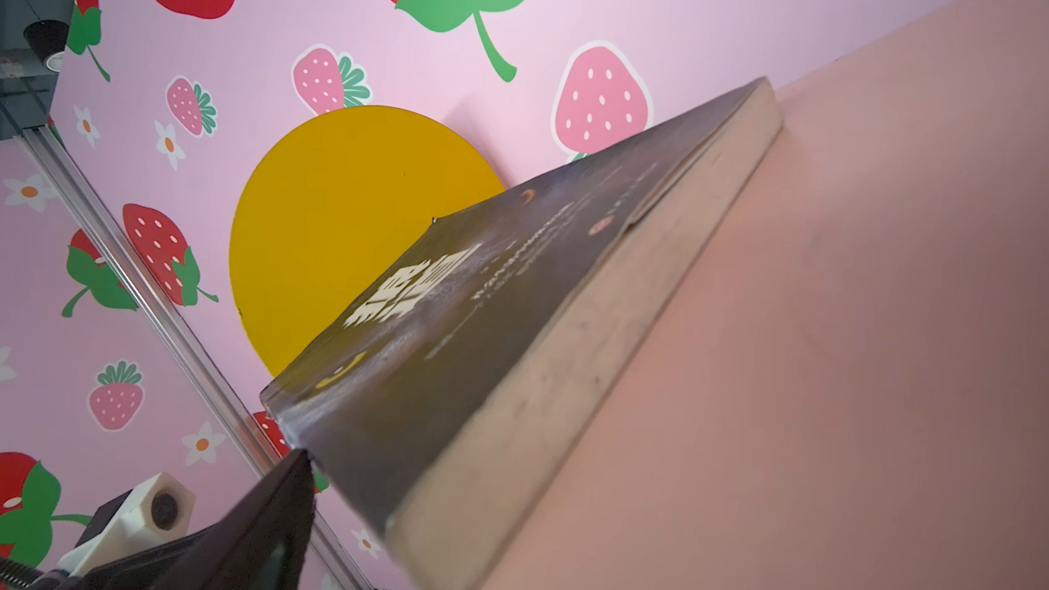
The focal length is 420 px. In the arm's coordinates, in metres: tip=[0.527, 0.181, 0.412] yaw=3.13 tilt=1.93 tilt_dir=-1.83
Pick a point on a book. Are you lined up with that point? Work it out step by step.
Book: at (438, 400)
Spot straight below the gripper: (475, 472)
Gap right in the picture ≈ 0.005 m, ignoring height (the point only appears left of the landing spot because of the viewpoint)
Gap up in the picture ≈ -0.013 m, ignoring height (the point only appears above the landing spot because of the viewpoint)
Picture right, in the arm's axes = (cos(yaw), sin(yaw)) = (cos(3.13), sin(3.13)) = (-1.000, 0.012)
Picture up, in the arm's axes = (-sin(yaw), cos(yaw)) = (-0.012, -1.000)
Move = gap right × picture right + gap up × picture up = 0.005 × (-1.000, 0.012) + (-0.013) × (-0.012, -1.000) = (-0.005, 0.013) m
Target = tip + move = (0.527, 0.181) + (-0.005, 0.013) = (0.522, 0.194) m
Distance to move = √((-0.005)² + 0.013²) = 0.014 m
Lined up (within 0.02 m)? 0.014 < 0.02, so yes
